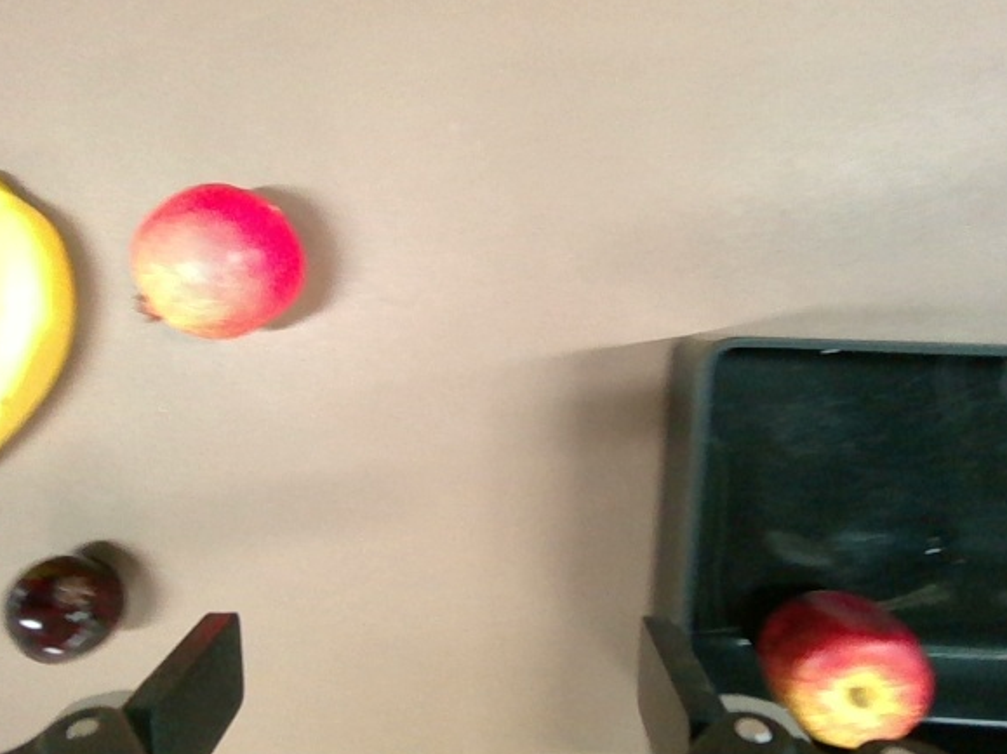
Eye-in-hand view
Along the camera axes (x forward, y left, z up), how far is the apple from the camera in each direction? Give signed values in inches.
(12.6, -6.9, -5.1)

